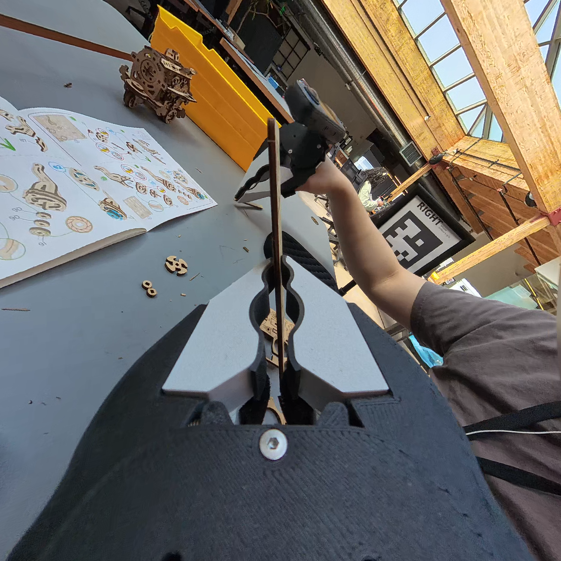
<question>Answer this for the image: pixel [57, 135] closer to the camera than pixel [214, 163]? Yes or no?</question>
<answer>Yes</answer>
<question>Could you figure out which of pixel [134, 161] and pixel [455, 335] is farther away?</question>
<answer>pixel [455, 335]</answer>
<question>Camera-to-pixel [487, 56] range? Answer in cm. Leave out the unit.</question>
<answer>311.7</answer>
<question>I'd like the distance from the camera to pixel [404, 422]. Answer in cm. Leave out the unit.</question>
<answer>5.7</answer>
<question>Does pixel [401, 303] sit beyond the 100 cm mark from the camera? Yes or no?</question>
<answer>No</answer>
<question>Give an estimate of the distance between pixel [487, 56] and pixel [134, 161]. Answer in cm. Leave out the unit.</question>
<answer>496.1</answer>
<question>How far is pixel [57, 135] located from pixel [404, 422]? Answer in cm. Leave out the unit.</question>
<answer>32.6</answer>
